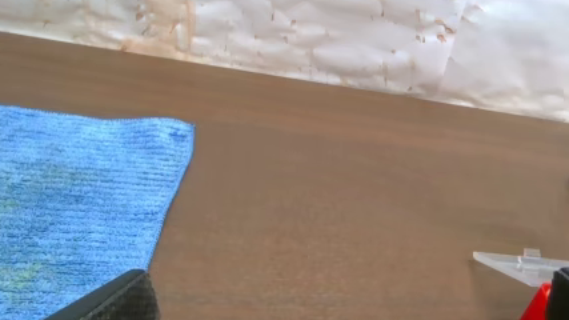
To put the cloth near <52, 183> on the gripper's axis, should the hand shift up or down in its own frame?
Down.
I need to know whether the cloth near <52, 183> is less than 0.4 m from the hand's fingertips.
Yep.
